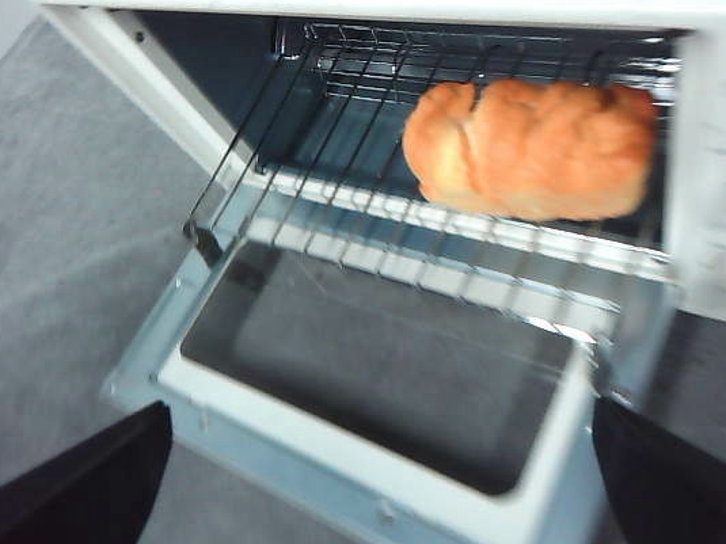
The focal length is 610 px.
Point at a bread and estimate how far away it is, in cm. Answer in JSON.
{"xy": [562, 151], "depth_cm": 23.4}
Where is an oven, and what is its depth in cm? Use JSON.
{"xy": [395, 358], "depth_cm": 36.1}
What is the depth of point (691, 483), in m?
0.088
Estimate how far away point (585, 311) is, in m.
0.299
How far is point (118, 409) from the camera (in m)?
0.417
